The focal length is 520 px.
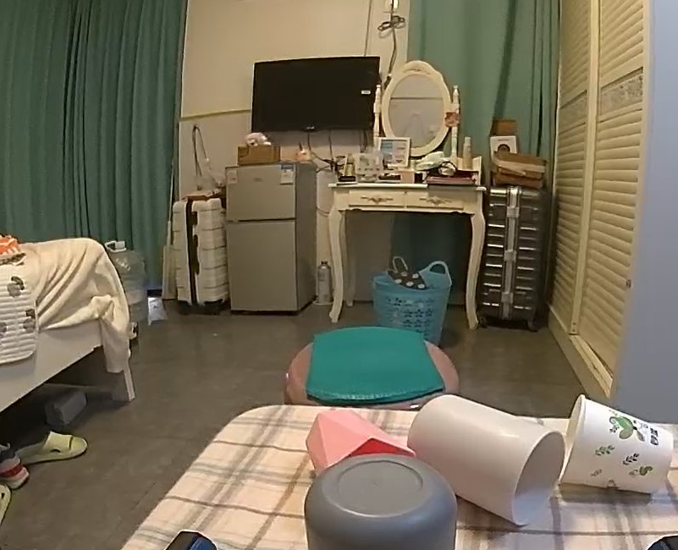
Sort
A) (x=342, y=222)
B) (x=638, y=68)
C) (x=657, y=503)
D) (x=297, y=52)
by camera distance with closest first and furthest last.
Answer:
(x=657, y=503), (x=638, y=68), (x=342, y=222), (x=297, y=52)

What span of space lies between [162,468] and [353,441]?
1.200 metres

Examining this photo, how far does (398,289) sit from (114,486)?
4.404 ft

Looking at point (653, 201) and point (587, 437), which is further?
point (653, 201)

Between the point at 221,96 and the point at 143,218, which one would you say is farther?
the point at 143,218

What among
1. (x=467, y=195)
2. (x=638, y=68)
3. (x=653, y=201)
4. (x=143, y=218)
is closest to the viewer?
(x=653, y=201)

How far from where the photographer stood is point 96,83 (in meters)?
3.363

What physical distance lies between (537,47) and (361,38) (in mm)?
994

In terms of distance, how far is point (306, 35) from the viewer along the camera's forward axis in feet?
9.609

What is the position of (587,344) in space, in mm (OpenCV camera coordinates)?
(977, 252, 1887)

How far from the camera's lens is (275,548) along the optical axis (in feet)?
1.023

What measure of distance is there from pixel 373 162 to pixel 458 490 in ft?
8.511

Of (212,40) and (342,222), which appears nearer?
(342,222)

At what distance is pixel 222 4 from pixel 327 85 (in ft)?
3.251

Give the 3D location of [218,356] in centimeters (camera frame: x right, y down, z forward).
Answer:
(-53.5, 34.1, 224.6)

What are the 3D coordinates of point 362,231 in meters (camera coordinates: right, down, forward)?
(0.126, -0.242, 2.887)

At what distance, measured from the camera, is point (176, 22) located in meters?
3.150

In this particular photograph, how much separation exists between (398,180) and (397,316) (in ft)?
2.553

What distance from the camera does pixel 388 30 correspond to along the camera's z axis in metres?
2.818

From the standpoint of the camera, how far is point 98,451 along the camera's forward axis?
1434mm

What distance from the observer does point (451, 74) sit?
9.035ft

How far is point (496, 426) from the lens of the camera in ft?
1.090

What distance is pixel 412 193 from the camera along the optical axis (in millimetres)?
2528
